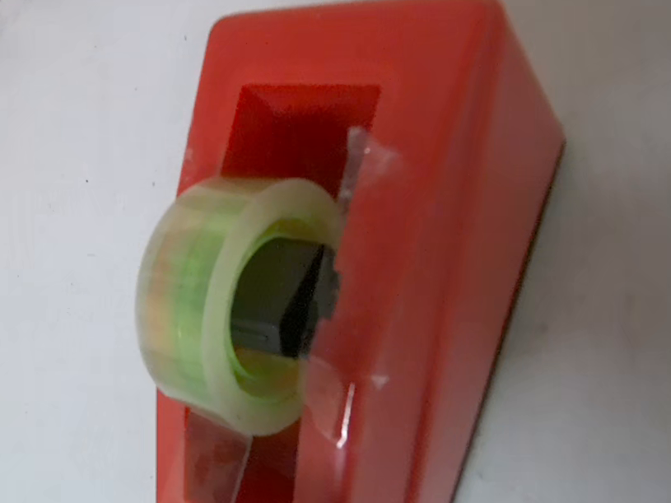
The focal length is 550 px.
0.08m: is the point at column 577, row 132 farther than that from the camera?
yes
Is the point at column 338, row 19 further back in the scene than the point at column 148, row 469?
no
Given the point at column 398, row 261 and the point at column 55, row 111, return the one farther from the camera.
the point at column 55, row 111
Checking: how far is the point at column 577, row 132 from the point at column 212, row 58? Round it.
0.09m
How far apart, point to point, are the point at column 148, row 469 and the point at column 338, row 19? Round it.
0.16m
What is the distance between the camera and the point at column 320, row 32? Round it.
0.11m
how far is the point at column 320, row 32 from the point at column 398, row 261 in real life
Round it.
0.04m
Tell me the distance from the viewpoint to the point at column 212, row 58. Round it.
0.12m
